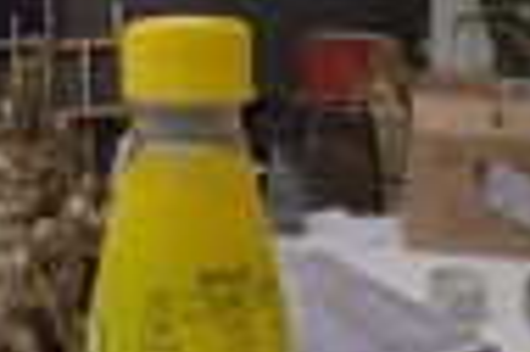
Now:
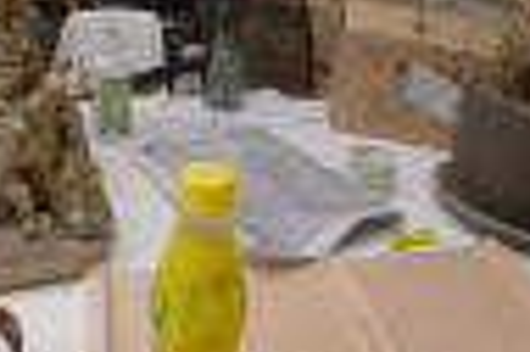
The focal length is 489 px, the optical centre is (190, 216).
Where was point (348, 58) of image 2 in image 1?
[421, 165]
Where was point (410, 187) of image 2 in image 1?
[501, 310]
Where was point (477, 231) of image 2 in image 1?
out of view
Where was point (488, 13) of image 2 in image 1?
out of view
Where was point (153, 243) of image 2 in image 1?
out of view
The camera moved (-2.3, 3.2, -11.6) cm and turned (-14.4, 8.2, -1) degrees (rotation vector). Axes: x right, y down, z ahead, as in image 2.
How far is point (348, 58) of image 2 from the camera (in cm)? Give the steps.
Match in image 1: (421, 165)
Lens distortion: too large to triangulate
Depth ≈ 88.2 cm
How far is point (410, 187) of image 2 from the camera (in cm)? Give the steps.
Match in image 1: (501, 310)
Lens distortion: too large to triangulate
Depth ≈ 77.4 cm
